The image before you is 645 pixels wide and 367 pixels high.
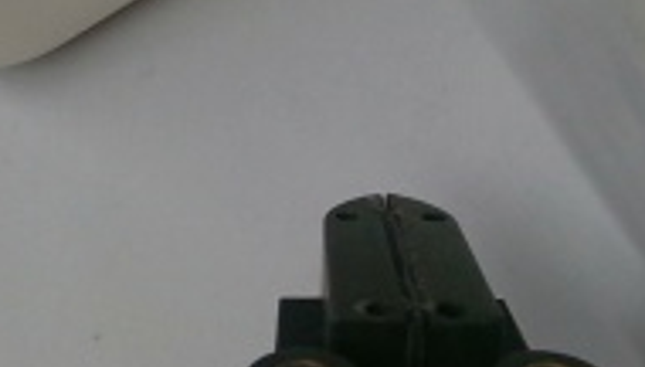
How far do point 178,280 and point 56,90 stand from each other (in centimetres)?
6.1

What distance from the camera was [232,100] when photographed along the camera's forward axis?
158mm

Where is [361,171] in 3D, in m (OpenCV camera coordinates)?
(0.007, -0.002, 0.144)

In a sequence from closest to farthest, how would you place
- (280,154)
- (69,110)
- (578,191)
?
(578,191) → (280,154) → (69,110)

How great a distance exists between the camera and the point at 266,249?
0.143 meters

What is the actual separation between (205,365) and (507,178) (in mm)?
66

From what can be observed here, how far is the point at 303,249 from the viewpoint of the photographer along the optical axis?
14.1 cm

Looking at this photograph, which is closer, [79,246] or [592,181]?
[592,181]

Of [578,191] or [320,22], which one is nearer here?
[578,191]

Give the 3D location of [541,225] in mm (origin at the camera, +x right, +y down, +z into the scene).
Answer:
(38, 7, 129)

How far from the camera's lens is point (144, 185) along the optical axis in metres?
0.157

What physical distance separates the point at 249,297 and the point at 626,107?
77 mm

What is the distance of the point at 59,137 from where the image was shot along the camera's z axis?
6.67 inches

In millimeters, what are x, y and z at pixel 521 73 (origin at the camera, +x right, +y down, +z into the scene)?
(38, -21, 141)

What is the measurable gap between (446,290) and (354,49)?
0.083 meters

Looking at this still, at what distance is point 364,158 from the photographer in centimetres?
14.4

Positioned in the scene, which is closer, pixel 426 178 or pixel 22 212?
pixel 426 178

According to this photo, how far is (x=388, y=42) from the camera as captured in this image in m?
0.152

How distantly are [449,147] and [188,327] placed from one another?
61 mm

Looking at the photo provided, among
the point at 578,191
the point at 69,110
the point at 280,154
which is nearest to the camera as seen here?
the point at 578,191

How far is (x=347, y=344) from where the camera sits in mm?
76

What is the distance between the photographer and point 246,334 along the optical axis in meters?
0.138

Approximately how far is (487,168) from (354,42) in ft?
0.131
